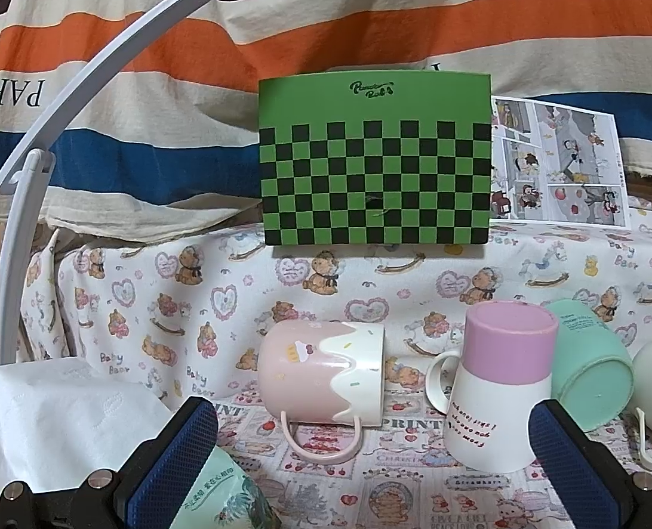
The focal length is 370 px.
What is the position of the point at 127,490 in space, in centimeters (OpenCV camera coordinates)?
(-4.7, 4.9, 6.3)

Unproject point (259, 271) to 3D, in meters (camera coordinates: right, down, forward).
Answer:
(-0.057, 0.006, 0.309)

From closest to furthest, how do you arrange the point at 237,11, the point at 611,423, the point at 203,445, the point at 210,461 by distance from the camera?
1. the point at 203,445
2. the point at 210,461
3. the point at 611,423
4. the point at 237,11

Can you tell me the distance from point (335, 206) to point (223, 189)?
14.6cm

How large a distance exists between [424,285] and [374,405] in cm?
10.6

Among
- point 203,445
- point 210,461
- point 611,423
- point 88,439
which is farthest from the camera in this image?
point 611,423

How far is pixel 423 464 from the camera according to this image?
0.225 meters

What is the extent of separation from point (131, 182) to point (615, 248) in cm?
47.0

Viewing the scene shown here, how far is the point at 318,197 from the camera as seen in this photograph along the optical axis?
0.274m

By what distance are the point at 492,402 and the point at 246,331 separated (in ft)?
0.701

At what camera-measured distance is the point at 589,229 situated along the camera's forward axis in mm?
315

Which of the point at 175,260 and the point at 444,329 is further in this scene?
the point at 175,260

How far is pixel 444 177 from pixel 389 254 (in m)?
0.076

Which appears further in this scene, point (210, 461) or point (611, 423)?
point (611, 423)

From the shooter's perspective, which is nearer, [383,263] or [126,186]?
[383,263]

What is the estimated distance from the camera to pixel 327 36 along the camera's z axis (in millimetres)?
306

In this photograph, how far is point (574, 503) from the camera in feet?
0.196

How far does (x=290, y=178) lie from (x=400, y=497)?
238 millimetres

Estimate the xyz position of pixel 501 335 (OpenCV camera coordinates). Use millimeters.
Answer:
(102, 41, 196)

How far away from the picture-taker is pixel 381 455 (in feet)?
0.788

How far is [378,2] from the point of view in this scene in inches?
11.68

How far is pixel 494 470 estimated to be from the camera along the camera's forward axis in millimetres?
204

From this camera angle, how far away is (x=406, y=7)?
0.305m
